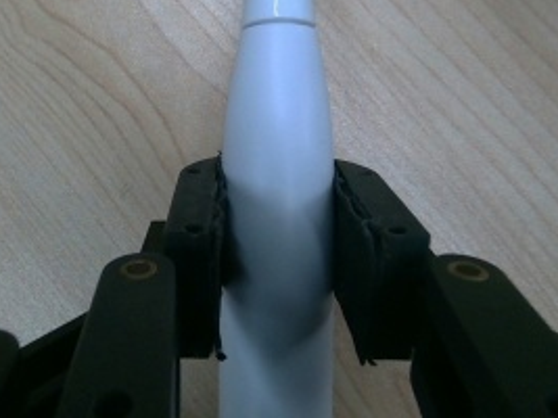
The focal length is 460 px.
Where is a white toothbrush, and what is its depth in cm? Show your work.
Pixel: (276, 136)
Opposite edges: (222, 167), (333, 167)
Span in the image = 333 - 222 = 111 px
True span ≈ 2.1 cm
Depth = focal length · true span / span in the image = 460 · 2.1 / 111 = 8.7 cm
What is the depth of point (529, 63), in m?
0.109
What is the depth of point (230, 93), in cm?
8.8
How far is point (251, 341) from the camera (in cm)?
8.6
